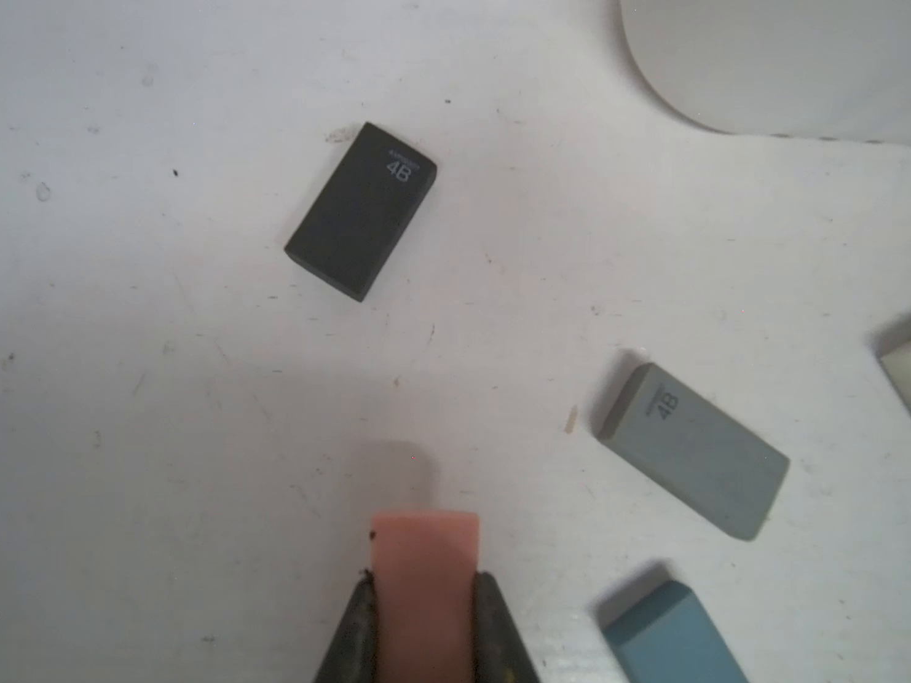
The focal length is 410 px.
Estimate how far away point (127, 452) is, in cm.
11.4
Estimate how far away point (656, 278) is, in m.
0.127
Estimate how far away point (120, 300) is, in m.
0.121
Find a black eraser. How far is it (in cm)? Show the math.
Pixel: (361, 211)
Edges: (320, 278), (405, 143)
Apparent size = sqrt((405 - 320)^2 + (278 - 143)^2) = 160 px
True size: about 4.5 cm
Depth = focal length * true size / apparent size = 410 * 4.5 / 160 = 11.5 cm
